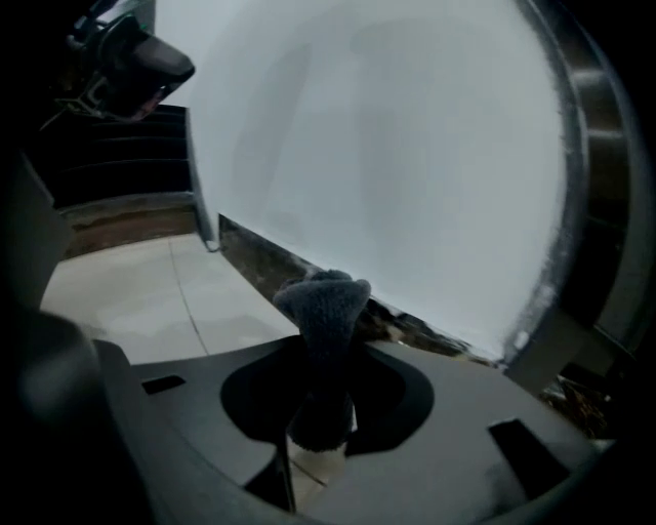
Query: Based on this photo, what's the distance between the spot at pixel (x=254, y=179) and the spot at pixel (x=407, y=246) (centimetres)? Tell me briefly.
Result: ~28.2 cm
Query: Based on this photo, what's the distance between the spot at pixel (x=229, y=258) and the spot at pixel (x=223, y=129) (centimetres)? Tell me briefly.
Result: ~38.1 cm
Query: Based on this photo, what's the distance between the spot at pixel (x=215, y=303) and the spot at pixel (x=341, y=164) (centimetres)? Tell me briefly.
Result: ~31.5 cm
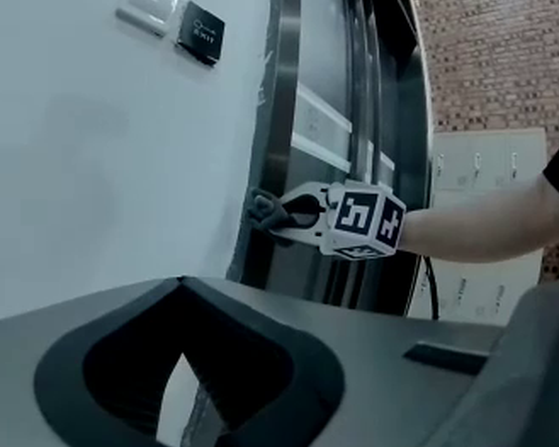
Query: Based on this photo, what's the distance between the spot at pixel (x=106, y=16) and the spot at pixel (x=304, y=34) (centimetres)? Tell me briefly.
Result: ~86.4 cm
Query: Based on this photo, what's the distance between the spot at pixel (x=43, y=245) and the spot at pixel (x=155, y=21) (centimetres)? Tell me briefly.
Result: ~34.0 cm
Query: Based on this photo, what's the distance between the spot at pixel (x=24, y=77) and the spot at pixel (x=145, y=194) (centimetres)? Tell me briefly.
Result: ~21.3 cm
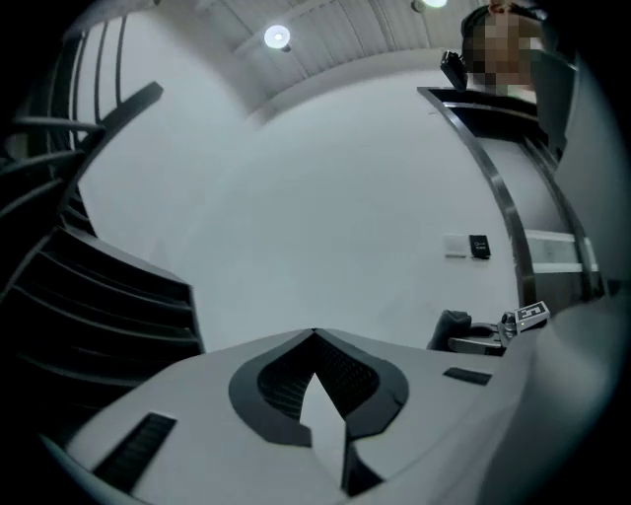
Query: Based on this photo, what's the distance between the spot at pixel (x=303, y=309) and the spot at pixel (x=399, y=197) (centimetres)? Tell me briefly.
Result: ~65.9 cm
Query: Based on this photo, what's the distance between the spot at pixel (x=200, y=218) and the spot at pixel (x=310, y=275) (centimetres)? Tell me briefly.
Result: ~189.8 cm
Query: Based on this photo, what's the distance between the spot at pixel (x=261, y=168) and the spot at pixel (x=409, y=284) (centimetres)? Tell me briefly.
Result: ~163.6 cm
